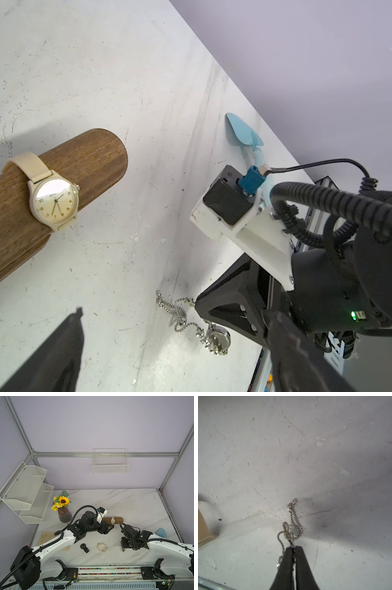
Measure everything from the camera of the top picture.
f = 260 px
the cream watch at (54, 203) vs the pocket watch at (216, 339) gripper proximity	cream watch
